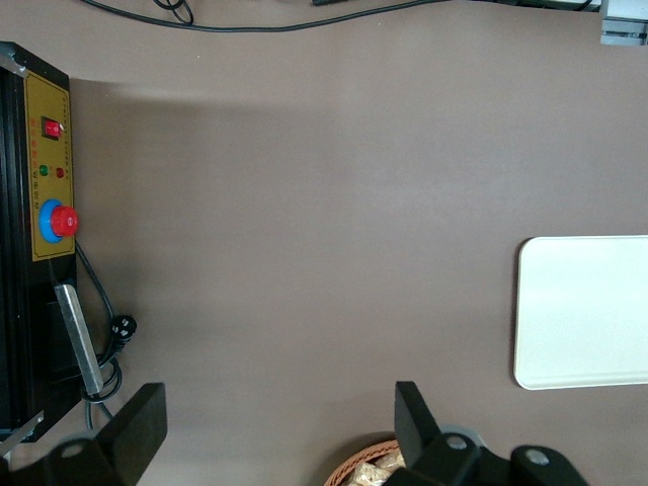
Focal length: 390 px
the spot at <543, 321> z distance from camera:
25.7 in
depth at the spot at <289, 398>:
24.5 in
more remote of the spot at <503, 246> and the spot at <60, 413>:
the spot at <503, 246>
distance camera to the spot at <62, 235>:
18.7 in
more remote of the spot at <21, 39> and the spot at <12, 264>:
the spot at <21, 39>
